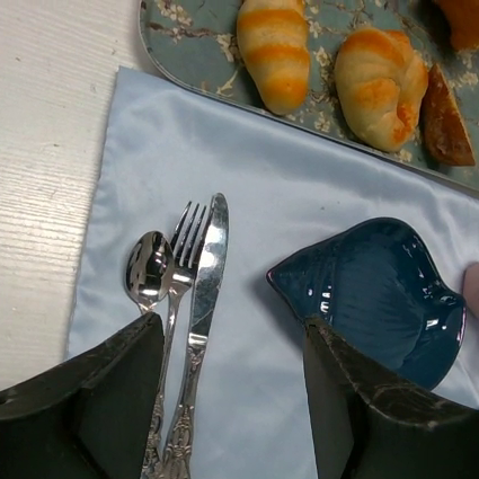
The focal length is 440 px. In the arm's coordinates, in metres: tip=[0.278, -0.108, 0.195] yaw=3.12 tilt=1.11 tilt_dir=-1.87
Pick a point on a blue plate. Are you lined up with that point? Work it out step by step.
Blue plate: pixel (374, 293)
Going straight down, the gripper lands at: (115, 334)
Gap right in the image ≈ 0.214 m
Gap up in the image ≈ 0.039 m
Image right, in the arm's axes = (cos(yaw), sin(yaw)) = (cos(3.12), sin(3.12)) = (-1.000, 0.022)
Image up, in the arm's axes = (-sin(yaw), cos(yaw)) = (-0.022, -1.000)
Move = gap right × image right + gap up × image up = 0.214 × (-1.000, 0.022) + 0.039 × (-0.022, -1.000) = (-0.215, -0.034) m
Target = tip + move = (0.278, -0.108) + (-0.215, -0.034) = (0.063, -0.142) m
Length of the move = √((-0.215)² + (-0.034)²) = 0.218 m
Lined up (within 0.02 m)? 0.218 ≥ 0.02, so no
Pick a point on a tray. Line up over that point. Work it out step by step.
Tray: pixel (177, 34)
Going straight down, the gripper lands at: (115, 334)
Gap right in the image ≈ 0.031 m
Gap up in the image ≈ 0.232 m
Image right, in the arm's axes = (cos(yaw), sin(yaw)) = (cos(3.12), sin(3.12)) = (-1.000, 0.022)
Image up, in the arm's axes = (-sin(yaw), cos(yaw)) = (-0.022, -1.000)
Move = gap right × image right + gap up × image up = 0.031 × (-1.000, 0.022) + 0.232 × (-0.022, -1.000) = (-0.036, -0.231) m
Target = tip + move = (0.278, -0.108) + (-0.036, -0.231) = (0.242, -0.339) m
Length of the move = √((-0.036)² + (-0.231)²) = 0.234 m
Lined up before the move (within 0.02 m)? 0.234 ≥ 0.02, so no
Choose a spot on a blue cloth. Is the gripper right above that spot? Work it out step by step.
Blue cloth: pixel (267, 192)
Going straight down, the gripper lands at: (115, 334)
Gap right in the image ≈ 0.115 m
Gap up in the image ≈ 0.119 m
Image right, in the arm's axes = (cos(yaw), sin(yaw)) = (cos(3.12), sin(3.12)) = (-1.000, 0.022)
Image up, in the arm's axes = (-sin(yaw), cos(yaw)) = (-0.022, -1.000)
Move = gap right × image right + gap up × image up = 0.115 × (-1.000, 0.022) + 0.119 × (-0.022, -1.000) = (-0.118, -0.116) m
Target = tip + move = (0.278, -0.108) + (-0.118, -0.116) = (0.160, -0.224) m
Length of the move = √((-0.118)² + (-0.116)²) = 0.165 m
Lined up (within 0.02 m)? 0.165 ≥ 0.02, so no
